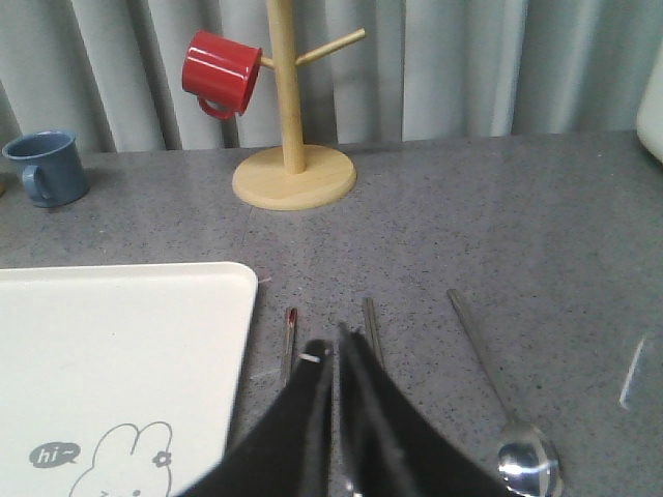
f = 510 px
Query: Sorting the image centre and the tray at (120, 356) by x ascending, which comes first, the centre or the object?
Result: the object
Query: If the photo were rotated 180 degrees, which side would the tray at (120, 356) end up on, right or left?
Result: right
